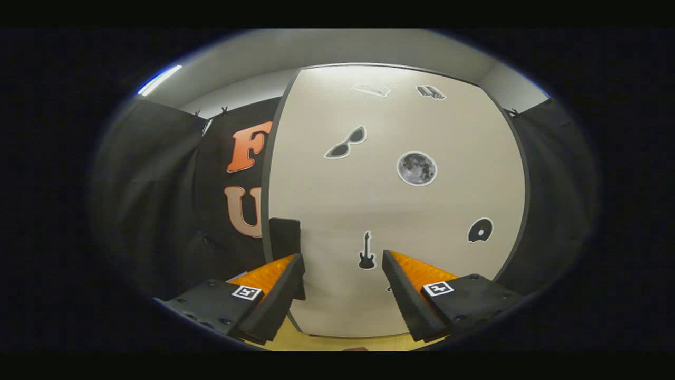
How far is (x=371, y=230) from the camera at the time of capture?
18.7cm

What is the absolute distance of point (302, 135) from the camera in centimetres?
20.4

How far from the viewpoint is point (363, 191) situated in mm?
189

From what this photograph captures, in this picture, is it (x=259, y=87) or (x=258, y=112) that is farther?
(x=259, y=87)

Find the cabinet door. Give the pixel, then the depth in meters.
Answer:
(401, 211), 0.183 meters

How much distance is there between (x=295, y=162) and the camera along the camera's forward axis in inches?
7.93

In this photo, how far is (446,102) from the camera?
0.188 meters

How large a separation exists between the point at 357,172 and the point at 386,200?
4.9 centimetres

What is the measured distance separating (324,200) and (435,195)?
0.424ft

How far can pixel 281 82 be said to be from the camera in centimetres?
127.8

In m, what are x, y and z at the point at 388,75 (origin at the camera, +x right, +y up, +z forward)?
(0.078, 0.231, 0.208)

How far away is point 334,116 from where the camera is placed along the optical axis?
0.666 feet

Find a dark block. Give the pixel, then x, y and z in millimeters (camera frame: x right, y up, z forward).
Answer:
(285, 238), at (-61, -52, 174)

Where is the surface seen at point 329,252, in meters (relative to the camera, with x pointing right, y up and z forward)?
(-0.014, -0.075, 0.192)

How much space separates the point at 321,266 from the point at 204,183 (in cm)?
98.6

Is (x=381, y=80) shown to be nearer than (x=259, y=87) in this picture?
Yes

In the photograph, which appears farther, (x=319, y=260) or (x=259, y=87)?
(x=259, y=87)

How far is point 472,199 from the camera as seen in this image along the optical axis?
0.562 ft

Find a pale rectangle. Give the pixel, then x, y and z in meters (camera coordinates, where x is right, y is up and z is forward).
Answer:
(371, 89), at (0.044, 0.180, 0.205)

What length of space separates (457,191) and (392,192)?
0.084m
